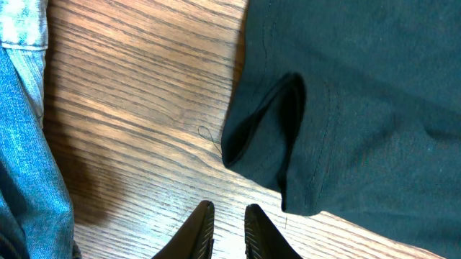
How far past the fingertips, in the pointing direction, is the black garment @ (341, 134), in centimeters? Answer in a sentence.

In the gripper's forward direction, the gap from the tips to the black garment measures 6.2cm.

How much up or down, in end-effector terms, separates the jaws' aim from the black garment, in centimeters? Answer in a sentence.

In the gripper's frame, the black garment's up/down displacement from the approach line is 0.4cm up.

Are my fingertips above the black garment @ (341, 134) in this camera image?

No.

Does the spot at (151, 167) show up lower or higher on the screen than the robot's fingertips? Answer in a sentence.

The spot at (151, 167) is higher in the shot.

